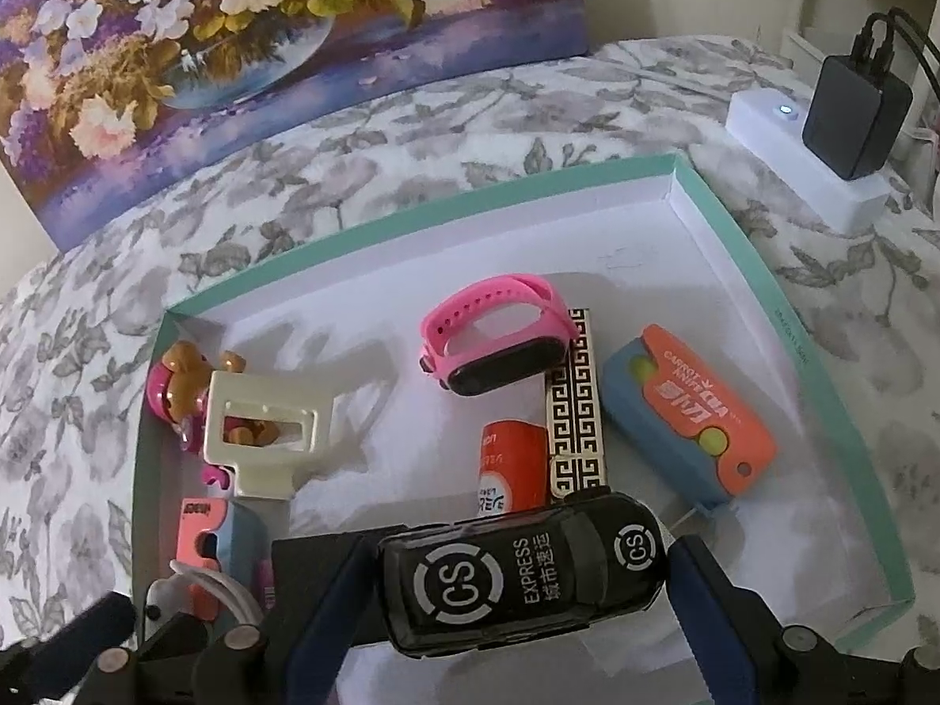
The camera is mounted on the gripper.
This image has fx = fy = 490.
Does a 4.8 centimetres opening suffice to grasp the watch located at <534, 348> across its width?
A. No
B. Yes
A
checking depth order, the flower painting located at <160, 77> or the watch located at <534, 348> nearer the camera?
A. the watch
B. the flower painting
A
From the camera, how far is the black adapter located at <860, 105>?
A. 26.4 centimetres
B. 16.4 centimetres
B
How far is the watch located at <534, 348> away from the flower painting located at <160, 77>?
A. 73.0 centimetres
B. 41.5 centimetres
B
